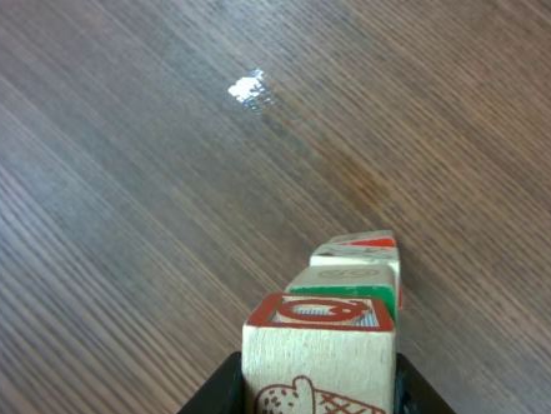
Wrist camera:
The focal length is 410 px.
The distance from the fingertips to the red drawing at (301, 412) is 1.6 centimetres.
